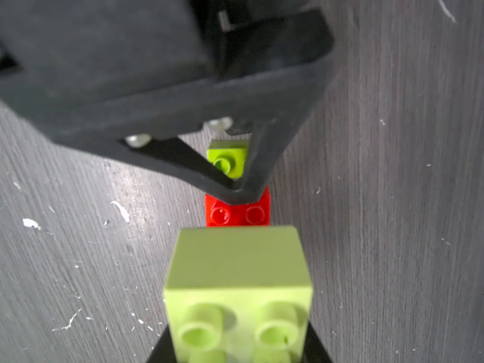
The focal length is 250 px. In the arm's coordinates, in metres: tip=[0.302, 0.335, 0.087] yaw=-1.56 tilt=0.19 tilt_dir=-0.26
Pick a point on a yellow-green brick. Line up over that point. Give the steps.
Yellow-green brick: at (238, 292)
Where the gripper would land: (242, 215)
Error right in the picture ≈ -0.004 m
Error up in the picture ≈ 0.036 m (measured in the arm's xy plane; from this camera angle, the point appears below the landing spot)
Picture right, in the arm's axes = (cos(yaw), sin(yaw)) = (cos(-1.56), sin(-1.56)) = (0.011, -1.000)
Picture up, in the arm's axes = (-sin(yaw), cos(yaw)) = (1.000, 0.011)
Move = error right * picture right + error up * picture up = -0.004 * (0.011, -1.000) + 0.036 * (1.000, 0.011) = (0.036, 0.004) m
New position = tip + move = (0.302, 0.335) + (0.036, 0.004) = (0.338, 0.339) m
Length of the move = sqrt(0.036^2 + 0.004^2) = 0.036 m
Lined up to begin with (within 0.02 m)? 0.036 >= 0.02, so no
